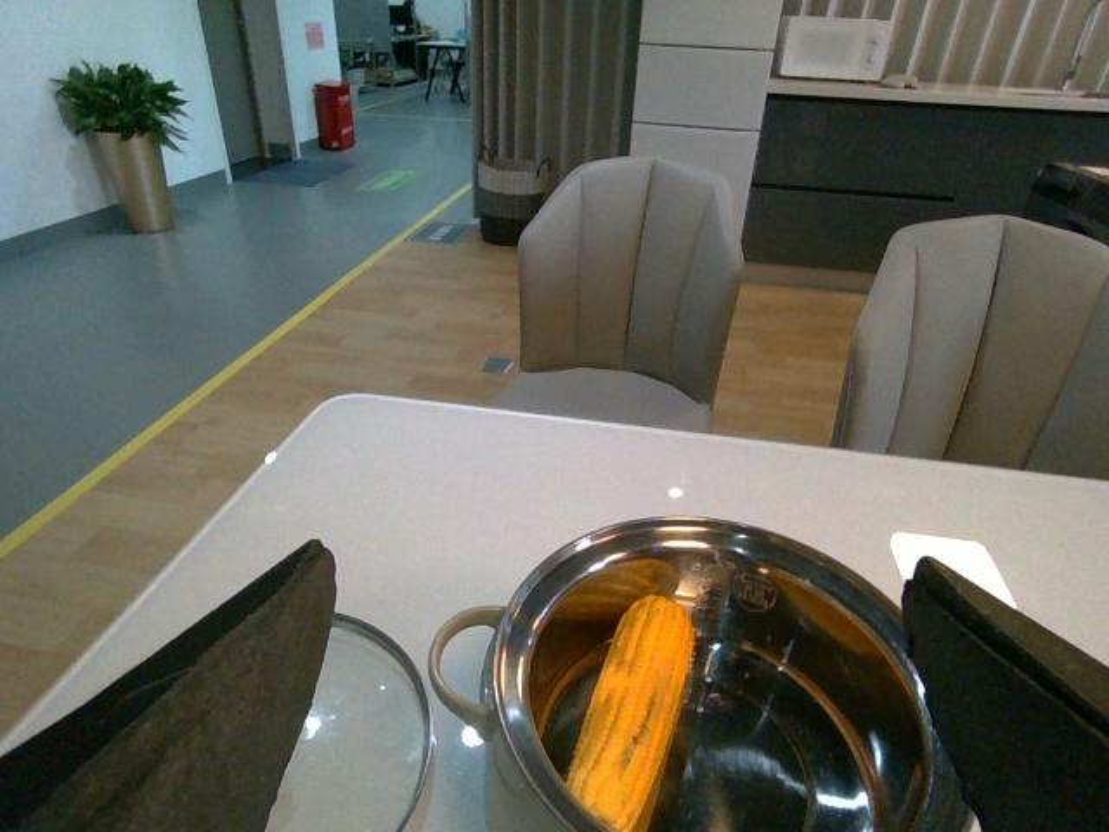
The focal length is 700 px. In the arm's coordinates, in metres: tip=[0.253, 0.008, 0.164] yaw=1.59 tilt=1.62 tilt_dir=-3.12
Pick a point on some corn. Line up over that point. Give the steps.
Corn: pixel (614, 779)
Spot straight below the gripper: below the image
Offset right in the image ≈ 0.029 m
Offset up in the image ≈ 0.140 m
Image right, in the arm's axes = (cos(yaw), sin(yaw)) = (cos(1.59), sin(1.59)) = (-0.019, 1.000)
Image up, in the arm's axes = (-sin(yaw), cos(yaw)) = (-1.000, -0.019)
Move = offset right · image right + offset up · image up = 0.029 · (-0.019, 1.000) + 0.140 · (-1.000, -0.019) = (-0.141, 0.026) m
Goal = tip + move = (0.253, 0.008) + (-0.141, 0.026) = (0.112, 0.034) m
Length of the move = √((-0.141)² + 0.026²) = 0.143 m
Lined up before moving (within 0.02 m)? 0.143 ≥ 0.02, so no
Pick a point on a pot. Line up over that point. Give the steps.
Pot: pixel (806, 732)
Spot straight below the gripper: below the image
Offset right in the image ≈ 0.156 m
Offset up in the image ≈ 0.208 m
Image right, in the arm's axes = (cos(yaw), sin(yaw)) = (cos(1.59), sin(1.59)) = (-0.019, 1.000)
Image up, in the arm's axes = (-sin(yaw), cos(yaw)) = (-1.000, -0.019)
Move = offset right · image right + offset up · image up = 0.156 · (-0.019, 1.000) + 0.208 · (-1.000, -0.019) = (-0.211, 0.152) m
Goal = tip + move = (0.253, 0.008) + (-0.211, 0.152) = (0.042, 0.160) m
Length of the move = √((-0.211)² + 0.152²) = 0.260 m
Lined up before moving (within 0.02 m)? 0.260 ≥ 0.02, so no
